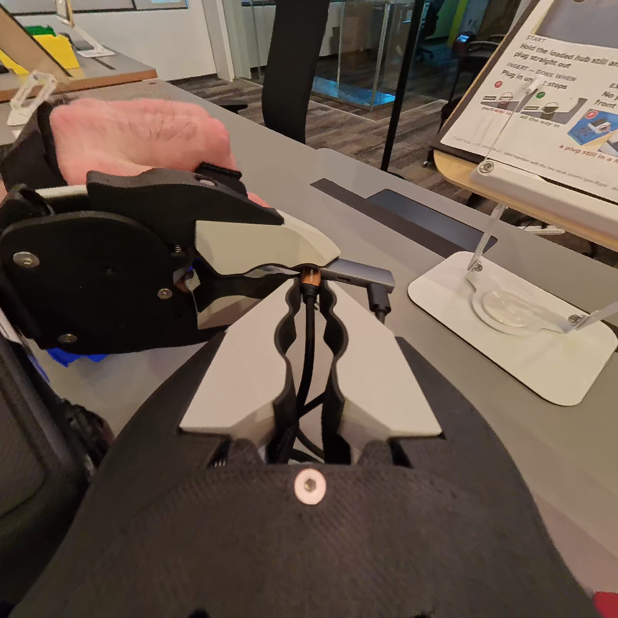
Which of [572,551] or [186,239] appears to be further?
[572,551]

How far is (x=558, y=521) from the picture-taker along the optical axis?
22.1 cm

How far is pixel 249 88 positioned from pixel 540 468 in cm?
516.5

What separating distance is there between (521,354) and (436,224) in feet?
0.930

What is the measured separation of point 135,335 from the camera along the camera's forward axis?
0.124 meters

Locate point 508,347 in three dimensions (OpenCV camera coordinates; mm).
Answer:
(248, 48, 323)

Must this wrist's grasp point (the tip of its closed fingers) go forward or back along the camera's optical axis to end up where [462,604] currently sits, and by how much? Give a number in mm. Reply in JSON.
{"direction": "back", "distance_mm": 115}

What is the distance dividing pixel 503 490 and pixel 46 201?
0.488 ft

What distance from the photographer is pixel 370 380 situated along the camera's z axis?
0.077 m

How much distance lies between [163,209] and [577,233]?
0.319 meters

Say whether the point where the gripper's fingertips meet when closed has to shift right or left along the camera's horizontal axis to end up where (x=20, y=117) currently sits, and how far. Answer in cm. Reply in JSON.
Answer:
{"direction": "left", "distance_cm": 104.0}

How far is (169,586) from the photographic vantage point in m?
0.038

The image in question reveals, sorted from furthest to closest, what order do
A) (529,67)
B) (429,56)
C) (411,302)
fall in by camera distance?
(429,56), (411,302), (529,67)

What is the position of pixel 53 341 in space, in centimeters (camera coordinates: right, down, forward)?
(-10.6, 1.3, 10.8)

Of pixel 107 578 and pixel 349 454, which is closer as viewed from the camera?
pixel 107 578

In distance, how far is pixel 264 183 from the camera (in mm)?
607

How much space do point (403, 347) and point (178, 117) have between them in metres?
0.139

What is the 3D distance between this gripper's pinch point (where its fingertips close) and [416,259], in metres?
0.341

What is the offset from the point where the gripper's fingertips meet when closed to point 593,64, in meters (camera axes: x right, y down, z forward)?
(0.245, -0.196, 0.072)

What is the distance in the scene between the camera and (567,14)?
0.235m

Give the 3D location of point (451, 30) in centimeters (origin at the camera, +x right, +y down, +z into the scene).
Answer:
(221.1, -431.5, 401.6)

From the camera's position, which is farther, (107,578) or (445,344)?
(445,344)

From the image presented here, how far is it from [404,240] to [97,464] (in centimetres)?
48.9

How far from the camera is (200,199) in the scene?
99 millimetres

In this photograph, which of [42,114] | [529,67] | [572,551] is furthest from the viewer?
[529,67]

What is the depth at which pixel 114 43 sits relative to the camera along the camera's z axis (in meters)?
3.361

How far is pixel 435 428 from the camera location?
64 mm
